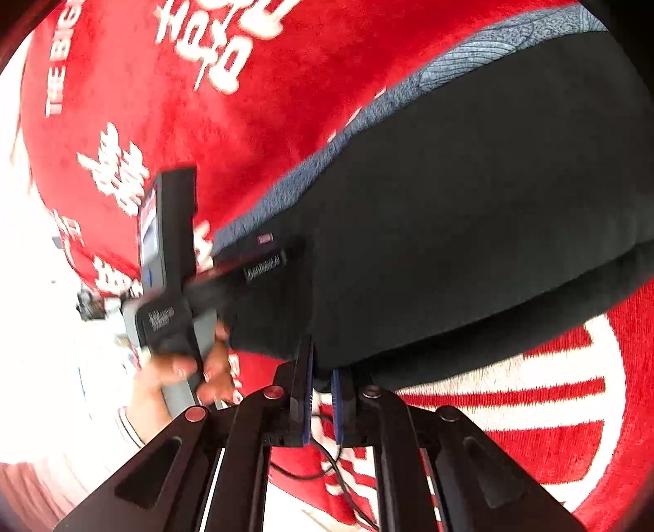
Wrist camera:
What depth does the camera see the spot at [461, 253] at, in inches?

It's roughly 4.9 in from the lens.

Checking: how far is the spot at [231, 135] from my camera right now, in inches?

Somewhere near 9.3 in.

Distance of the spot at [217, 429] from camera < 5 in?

Yes

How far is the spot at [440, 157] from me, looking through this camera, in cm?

About 13.6 cm from the camera.

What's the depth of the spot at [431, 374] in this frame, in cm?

Close to 13.1 cm.

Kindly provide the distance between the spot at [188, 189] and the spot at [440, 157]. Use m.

Roughly 0.157 m.

